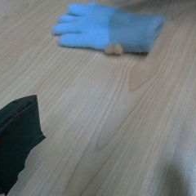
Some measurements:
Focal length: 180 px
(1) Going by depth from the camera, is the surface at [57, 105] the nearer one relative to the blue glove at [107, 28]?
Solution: yes
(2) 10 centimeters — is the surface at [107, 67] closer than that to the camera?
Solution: no
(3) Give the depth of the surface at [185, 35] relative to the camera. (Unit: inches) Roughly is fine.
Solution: 8 inches
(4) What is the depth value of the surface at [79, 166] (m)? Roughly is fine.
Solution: 0.12 meters
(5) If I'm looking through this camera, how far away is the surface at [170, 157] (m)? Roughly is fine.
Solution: 0.11 meters
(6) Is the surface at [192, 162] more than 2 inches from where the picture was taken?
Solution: yes
